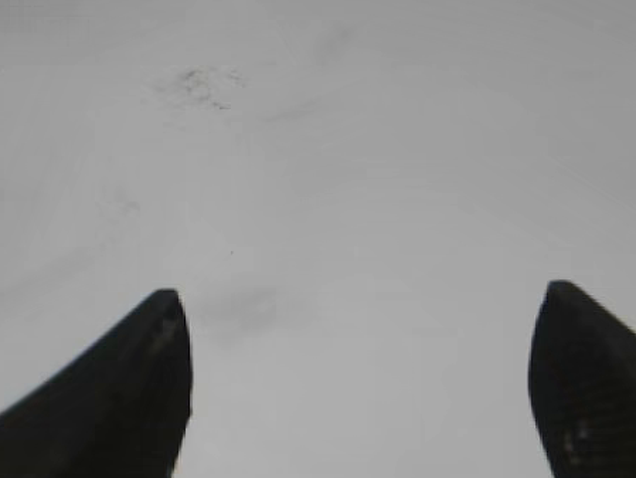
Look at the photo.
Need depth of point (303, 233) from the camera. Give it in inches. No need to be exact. 16 in
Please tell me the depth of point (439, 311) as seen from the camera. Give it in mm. 371 mm
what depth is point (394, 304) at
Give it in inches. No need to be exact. 15 in
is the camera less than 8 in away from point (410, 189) no
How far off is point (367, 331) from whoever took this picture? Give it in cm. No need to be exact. 37 cm
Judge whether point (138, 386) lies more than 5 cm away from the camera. yes
